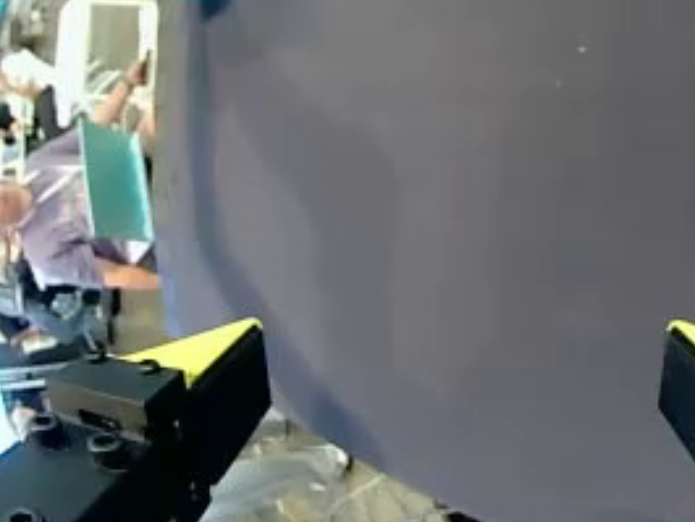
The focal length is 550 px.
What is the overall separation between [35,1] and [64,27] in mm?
7153

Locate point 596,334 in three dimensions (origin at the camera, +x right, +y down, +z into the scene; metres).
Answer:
(0.186, 0.063, 0.392)

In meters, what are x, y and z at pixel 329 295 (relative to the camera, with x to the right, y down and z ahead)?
(-0.022, 0.040, 0.652)

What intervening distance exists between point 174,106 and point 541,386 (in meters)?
0.818

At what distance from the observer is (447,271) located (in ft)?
1.643

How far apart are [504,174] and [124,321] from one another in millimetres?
4984

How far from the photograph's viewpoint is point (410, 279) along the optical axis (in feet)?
1.772

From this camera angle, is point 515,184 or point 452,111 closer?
point 515,184

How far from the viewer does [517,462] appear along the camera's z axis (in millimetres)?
475

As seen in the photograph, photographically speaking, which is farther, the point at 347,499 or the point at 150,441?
the point at 347,499

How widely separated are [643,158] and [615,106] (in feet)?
0.145

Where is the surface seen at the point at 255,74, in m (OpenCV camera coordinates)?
(-0.132, -0.246, 0.719)

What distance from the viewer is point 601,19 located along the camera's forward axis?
1.112 ft

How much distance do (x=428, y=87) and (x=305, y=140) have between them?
20.5cm

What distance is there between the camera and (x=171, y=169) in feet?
3.299

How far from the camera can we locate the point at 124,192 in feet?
5.175

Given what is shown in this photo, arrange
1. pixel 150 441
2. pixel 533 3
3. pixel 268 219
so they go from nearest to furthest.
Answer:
pixel 150 441, pixel 533 3, pixel 268 219

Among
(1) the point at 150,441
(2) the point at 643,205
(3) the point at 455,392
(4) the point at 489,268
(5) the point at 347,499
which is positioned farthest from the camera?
(5) the point at 347,499

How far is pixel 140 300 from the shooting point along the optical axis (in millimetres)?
4319

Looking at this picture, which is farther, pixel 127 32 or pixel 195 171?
pixel 127 32

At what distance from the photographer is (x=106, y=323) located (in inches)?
193.96

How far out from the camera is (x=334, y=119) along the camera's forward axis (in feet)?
1.956

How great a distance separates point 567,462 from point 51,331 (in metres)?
4.931
